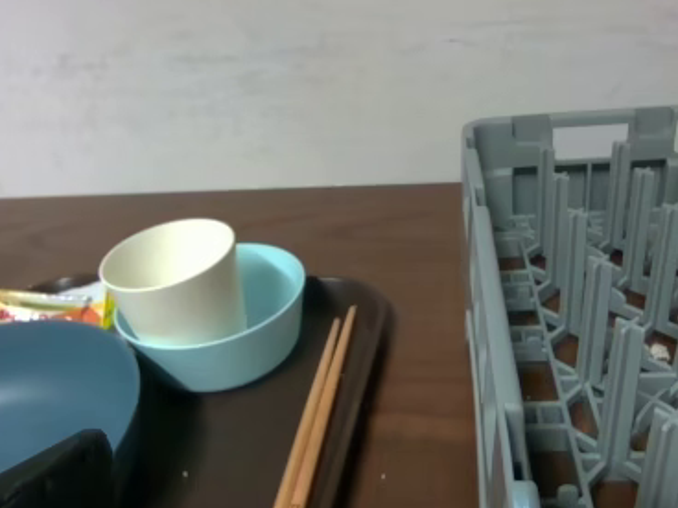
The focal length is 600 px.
### Out of pixel x=448, y=321 and pixel x=102, y=2, which is closer in?
pixel x=448, y=321

### Assess if pixel x=334, y=205 is at a larger distance from the camera than pixel x=540, y=479. Return a boolean.
True

### Now determine: pixel x=91, y=140 or pixel x=511, y=155, which is farther from the camera?
pixel x=91, y=140

